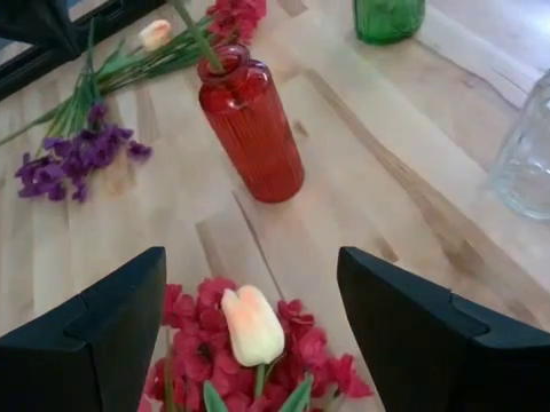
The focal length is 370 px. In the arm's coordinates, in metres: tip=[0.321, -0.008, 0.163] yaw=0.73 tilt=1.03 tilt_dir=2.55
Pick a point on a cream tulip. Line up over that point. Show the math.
Cream tulip: at (254, 326)
Spot straight below the gripper: (338, 365)
Gap right in the image ≈ -0.038 m
Gap up in the image ≈ 0.015 m
Image right, in the arm's axes = (cos(yaw), sin(yaw)) = (cos(0.73), sin(0.73)) = (0.745, 0.667)
Image up, in the arm's axes = (-sin(yaw), cos(yaw)) = (-0.667, 0.745)
Move = gap right × image right + gap up × image up = -0.038 × (0.745, 0.667) + 0.015 × (-0.667, 0.745) = (-0.038, -0.014) m
Goal = tip + move = (0.321, -0.008) + (-0.038, -0.014) = (0.283, -0.022) m
Length of the move = √((-0.038)² + (-0.014)²) = 0.040 m
Lined up already (within 0.02 m)? 0.040 ≥ 0.02, so no
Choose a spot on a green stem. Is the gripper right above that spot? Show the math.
Green stem: at (262, 365)
Spot straight below the gripper: (338, 365)
Gap right in the image ≈ -0.039 m
Gap up in the image ≈ -0.003 m
Image right, in the arm's axes = (cos(yaw), sin(yaw)) = (cos(0.73), sin(0.73)) = (0.745, 0.667)
Image up, in the arm's axes = (-sin(yaw), cos(yaw)) = (-0.667, 0.745)
Move = gap right × image right + gap up × image up = -0.039 × (0.745, 0.667) + (-0.003) × (-0.667, 0.745) = (-0.027, -0.028) m
Goal = tip + move = (0.321, -0.008) + (-0.027, -0.028) = (0.294, -0.036) m
Length of the move = √((-0.027)² + (-0.028)²) = 0.039 m
Lined up (within 0.02 m)? 0.039 ≥ 0.02, so no
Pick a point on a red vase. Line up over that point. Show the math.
Red vase: at (240, 96)
Spot straight below the gripper: (338, 365)
Gap right in the image ≈ -0.023 m
Gap up in the image ≈ 0.143 m
Image right, in the arm's axes = (cos(yaw), sin(yaw)) = (cos(0.73), sin(0.73)) = (0.745, 0.667)
Image up, in the arm's axes = (-sin(yaw), cos(yaw)) = (-0.667, 0.745)
Move = gap right × image right + gap up × image up = -0.023 × (0.745, 0.667) + 0.143 × (-0.667, 0.745) = (-0.113, 0.091) m
Goal = tip + move = (0.321, -0.008) + (-0.113, 0.091) = (0.208, 0.083) m
Length of the move = √((-0.113)² + 0.091²) = 0.145 m
Lined up already (within 0.02 m)? 0.145 ≥ 0.02, so no
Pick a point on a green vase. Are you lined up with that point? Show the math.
Green vase: at (390, 18)
Spot straight below the gripper: (338, 365)
Gap right in the image ≈ 0.100 m
Gap up in the image ≈ 0.294 m
Image right, in the arm's axes = (cos(yaw), sin(yaw)) = (cos(0.73), sin(0.73)) = (0.745, 0.667)
Image up, in the arm's axes = (-sin(yaw), cos(yaw)) = (-0.667, 0.745)
Move = gap right × image right + gap up × image up = 0.100 × (0.745, 0.667) + 0.294 × (-0.667, 0.745) = (-0.122, 0.286) m
Goal = tip + move = (0.321, -0.008) + (-0.122, 0.286) = (0.199, 0.278) m
Length of the move = √((-0.122)² + 0.286²) = 0.311 m
Lined up (within 0.02 m)? 0.311 ≥ 0.02, so no
